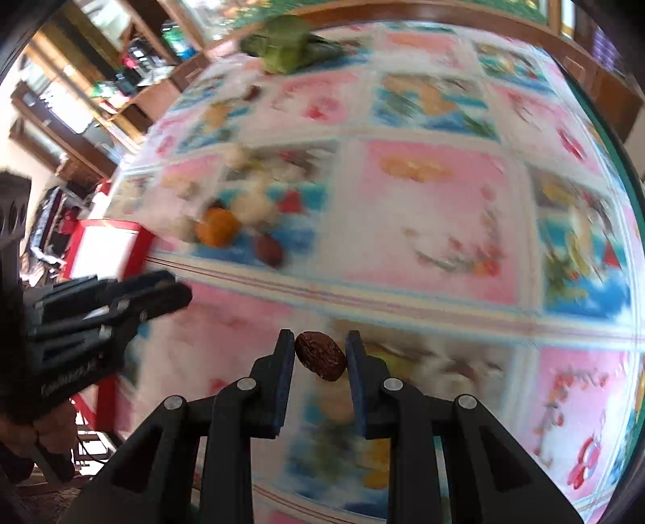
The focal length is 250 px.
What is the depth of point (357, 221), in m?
0.171
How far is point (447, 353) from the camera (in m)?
0.126
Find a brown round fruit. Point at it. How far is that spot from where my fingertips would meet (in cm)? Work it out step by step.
Where the fingertips would meet: pixel (321, 341), depth ≈ 12.9 cm
Brown round fruit: pixel (319, 353), depth ≈ 11.2 cm
Ahead = object depth - fingertip depth = 11.2 - 12.9 = -1.7 cm
Right of the fingertips ≈ -0.1 cm
Down from the fingertips ≈ 0.1 cm
Straight-line distance = sqrt(ahead^2 + right^2 + down^2) = sqrt((-1.7)^2 + (-0.1)^2 + 0.1^2) = 1.7 cm
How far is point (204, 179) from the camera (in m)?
0.245
